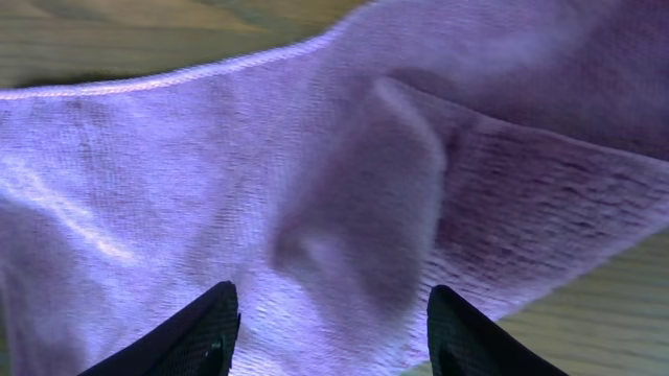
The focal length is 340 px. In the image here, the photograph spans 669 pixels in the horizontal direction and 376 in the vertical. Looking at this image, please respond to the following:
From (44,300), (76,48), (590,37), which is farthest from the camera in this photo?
(44,300)

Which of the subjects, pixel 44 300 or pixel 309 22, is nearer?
pixel 309 22

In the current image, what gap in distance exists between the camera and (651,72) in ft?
0.363

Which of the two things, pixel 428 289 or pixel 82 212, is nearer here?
pixel 428 289

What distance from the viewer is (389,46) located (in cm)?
12.0

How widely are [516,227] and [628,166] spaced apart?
0.113 feet

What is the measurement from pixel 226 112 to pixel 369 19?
0.214 ft

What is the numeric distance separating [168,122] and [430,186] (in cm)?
10.8

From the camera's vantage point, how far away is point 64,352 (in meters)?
0.166

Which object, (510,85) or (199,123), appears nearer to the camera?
(510,85)

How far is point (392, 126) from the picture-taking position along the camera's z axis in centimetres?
12.2

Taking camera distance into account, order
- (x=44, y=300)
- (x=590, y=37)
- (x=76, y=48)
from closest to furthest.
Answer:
(x=590, y=37) < (x=76, y=48) < (x=44, y=300)

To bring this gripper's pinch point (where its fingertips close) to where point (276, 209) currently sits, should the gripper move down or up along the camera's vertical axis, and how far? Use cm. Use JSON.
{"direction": "up", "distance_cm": 2.6}

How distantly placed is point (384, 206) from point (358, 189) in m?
0.011

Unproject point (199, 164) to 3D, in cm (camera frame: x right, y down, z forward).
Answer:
(-5.5, -0.9, 14.1)

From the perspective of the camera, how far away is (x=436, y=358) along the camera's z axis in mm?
88

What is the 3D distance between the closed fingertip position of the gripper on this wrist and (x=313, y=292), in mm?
36

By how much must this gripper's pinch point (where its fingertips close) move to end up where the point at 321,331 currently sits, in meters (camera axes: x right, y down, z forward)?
(-0.004, 0.021, 0.036)

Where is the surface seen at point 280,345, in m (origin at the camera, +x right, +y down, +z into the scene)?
(-0.020, 0.064, 0.135)

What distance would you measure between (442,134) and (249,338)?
11.1 cm

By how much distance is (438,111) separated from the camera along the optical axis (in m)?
0.122

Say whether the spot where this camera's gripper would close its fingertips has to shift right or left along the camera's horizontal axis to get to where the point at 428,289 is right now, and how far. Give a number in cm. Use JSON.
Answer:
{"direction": "right", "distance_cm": 3.5}

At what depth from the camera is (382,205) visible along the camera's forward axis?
0.123m

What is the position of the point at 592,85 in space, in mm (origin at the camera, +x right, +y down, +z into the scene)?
(88, -34, 114)

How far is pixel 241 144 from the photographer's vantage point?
137 mm

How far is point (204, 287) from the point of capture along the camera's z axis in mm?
148
